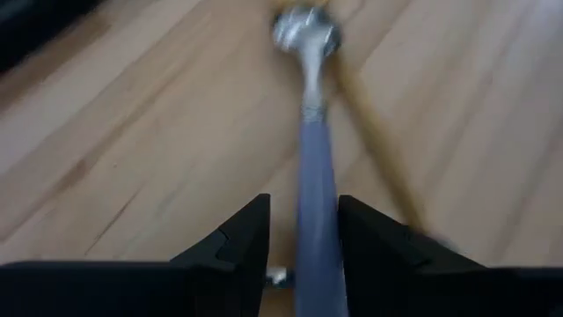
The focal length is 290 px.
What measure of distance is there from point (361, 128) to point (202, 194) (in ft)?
0.23

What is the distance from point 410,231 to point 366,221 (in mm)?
12

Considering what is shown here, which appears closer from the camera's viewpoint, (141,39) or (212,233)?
(212,233)

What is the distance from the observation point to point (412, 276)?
59 millimetres

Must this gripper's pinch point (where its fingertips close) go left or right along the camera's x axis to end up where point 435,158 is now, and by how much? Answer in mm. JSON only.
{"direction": "right", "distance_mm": 54}

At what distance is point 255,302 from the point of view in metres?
0.08

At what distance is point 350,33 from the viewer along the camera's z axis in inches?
5.52

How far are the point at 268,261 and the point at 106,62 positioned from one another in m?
0.11

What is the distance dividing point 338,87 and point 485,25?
0.09 m

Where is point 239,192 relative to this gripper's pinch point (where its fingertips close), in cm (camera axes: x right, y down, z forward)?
(-2.7, -0.7, 0.2)

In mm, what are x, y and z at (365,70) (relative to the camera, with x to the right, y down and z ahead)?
(39, -42, 133)

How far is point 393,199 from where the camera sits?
11.3 cm

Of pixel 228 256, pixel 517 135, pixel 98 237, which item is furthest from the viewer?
pixel 517 135

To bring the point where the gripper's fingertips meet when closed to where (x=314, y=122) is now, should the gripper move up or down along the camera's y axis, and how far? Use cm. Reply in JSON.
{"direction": "up", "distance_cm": 3.5}

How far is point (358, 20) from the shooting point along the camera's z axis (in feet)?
0.47

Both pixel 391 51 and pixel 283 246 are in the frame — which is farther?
pixel 391 51

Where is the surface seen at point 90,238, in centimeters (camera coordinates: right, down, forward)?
(-7.1, 2.8, 10.4)

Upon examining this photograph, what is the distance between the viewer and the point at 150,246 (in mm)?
104

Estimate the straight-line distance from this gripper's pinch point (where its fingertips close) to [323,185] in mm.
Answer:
12

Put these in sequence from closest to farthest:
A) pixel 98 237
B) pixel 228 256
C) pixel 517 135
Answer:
pixel 228 256
pixel 98 237
pixel 517 135

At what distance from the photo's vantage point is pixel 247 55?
0.13 m

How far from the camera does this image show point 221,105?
0.12m

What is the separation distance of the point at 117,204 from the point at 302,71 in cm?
9.5

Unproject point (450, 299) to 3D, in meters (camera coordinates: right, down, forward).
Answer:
(0.029, 0.024, 0.048)

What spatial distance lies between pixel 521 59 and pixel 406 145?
8.0 cm

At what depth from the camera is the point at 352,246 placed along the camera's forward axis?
0.09 metres

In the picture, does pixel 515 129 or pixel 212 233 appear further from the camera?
pixel 515 129
